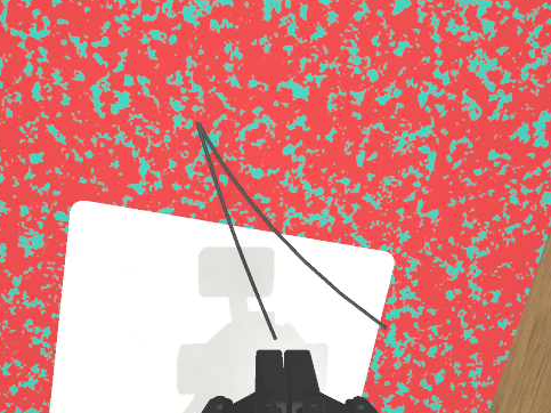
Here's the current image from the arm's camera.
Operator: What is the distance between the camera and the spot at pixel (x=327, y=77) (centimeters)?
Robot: 29.8 centimeters
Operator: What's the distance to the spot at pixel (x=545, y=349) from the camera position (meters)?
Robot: 1.140 meters
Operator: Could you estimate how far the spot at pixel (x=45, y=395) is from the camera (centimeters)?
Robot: 31.0 centimeters
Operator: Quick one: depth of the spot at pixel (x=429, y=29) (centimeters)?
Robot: 30.0 centimeters
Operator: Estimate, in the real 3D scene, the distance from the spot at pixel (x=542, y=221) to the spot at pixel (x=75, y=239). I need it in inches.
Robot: 15.7 inches
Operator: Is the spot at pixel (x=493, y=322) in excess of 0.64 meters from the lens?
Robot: No
